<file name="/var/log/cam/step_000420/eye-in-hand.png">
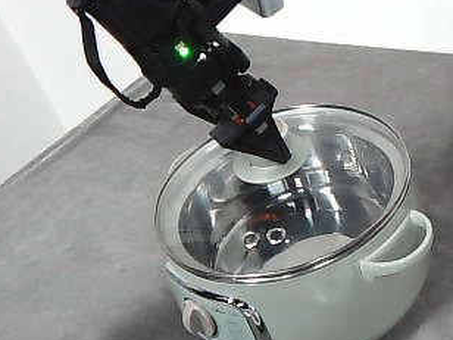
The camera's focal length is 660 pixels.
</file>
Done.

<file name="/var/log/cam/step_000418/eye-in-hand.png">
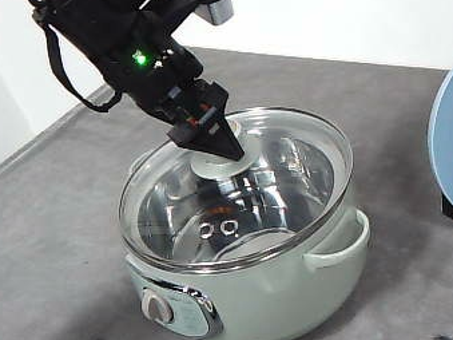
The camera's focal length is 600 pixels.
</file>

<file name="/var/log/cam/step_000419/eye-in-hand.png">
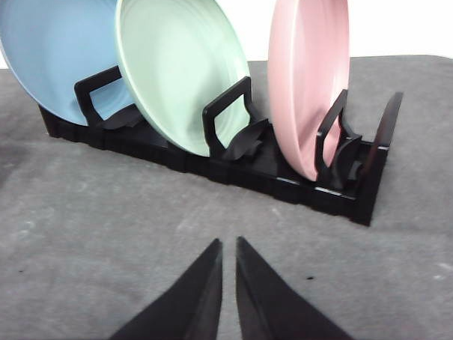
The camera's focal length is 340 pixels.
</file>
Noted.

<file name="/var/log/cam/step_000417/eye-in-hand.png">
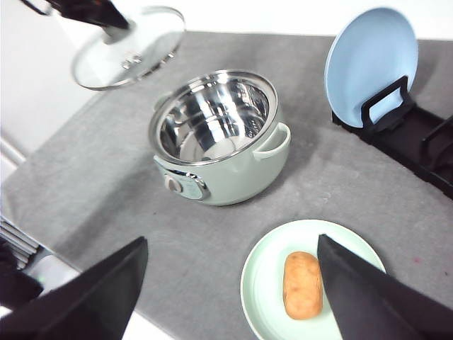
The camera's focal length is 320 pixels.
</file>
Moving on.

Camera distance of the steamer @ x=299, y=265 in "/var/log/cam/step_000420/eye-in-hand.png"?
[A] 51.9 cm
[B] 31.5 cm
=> A
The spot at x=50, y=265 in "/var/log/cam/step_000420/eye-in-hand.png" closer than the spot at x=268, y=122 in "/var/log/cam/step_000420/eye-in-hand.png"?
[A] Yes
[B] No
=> B
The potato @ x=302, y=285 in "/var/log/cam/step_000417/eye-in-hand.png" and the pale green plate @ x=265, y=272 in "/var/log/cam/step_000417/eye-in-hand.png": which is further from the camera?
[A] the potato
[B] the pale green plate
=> B
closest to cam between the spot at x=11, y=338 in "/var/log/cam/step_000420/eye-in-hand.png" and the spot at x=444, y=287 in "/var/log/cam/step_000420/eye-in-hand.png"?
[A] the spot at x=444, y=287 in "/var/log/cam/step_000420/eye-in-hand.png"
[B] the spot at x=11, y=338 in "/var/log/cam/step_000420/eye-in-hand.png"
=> A
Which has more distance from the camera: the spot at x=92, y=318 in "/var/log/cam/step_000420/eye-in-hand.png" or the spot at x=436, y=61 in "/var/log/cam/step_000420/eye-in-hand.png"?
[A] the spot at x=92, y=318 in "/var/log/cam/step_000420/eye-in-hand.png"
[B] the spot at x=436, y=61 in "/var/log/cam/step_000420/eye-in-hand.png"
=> B
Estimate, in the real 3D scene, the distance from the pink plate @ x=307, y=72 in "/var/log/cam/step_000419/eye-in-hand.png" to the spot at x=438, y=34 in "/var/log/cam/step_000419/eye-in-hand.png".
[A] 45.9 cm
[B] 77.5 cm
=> A
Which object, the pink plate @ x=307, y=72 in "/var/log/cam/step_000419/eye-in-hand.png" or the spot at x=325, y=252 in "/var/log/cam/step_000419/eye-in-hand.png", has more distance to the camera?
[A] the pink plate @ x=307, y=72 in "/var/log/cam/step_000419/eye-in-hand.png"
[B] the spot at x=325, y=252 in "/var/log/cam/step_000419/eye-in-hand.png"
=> A
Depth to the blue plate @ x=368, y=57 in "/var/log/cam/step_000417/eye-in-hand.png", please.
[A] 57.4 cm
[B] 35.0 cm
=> A
